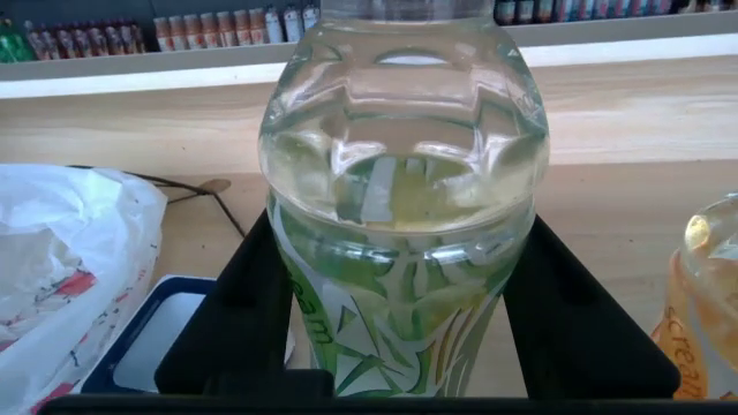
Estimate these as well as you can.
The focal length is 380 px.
**Question:** Out of the spot at pixel [43, 369] and the spot at pixel [686, 205], which is closer in?
**Answer:** The spot at pixel [43, 369].

**Question:** What's the z-distance of the spot at pixel [656, 62] from the camera? In mm, please. No need to be exact.
**Answer:** 425 mm.

**Question:** The spot at pixel [652, 92] and the spot at pixel [686, 205]: distance? In mm, please. No need to be exact.
**Answer:** 139 mm.

**Question:** the spot at pixel [142, 135] or the spot at pixel [571, 221] nearer to camera
**Answer:** The spot at pixel [571, 221].

**Question:** Judging from the image, how far is the spot at pixel [142, 135] from the spot at pixel [43, 369]? In mm, please. No need to be exact.
**Answer:** 385 mm.

**Question:** Which one is closer to the lens, the spot at pixel [649, 30] or the spot at pixel [652, 92], in this image?
**Answer:** The spot at pixel [649, 30].

**Question:** Can you estimate how far the spot at pixel [649, 30] is from the spot at pixel [656, 62]? In mm, please. No need to be exact.
**Answer:** 81 mm.

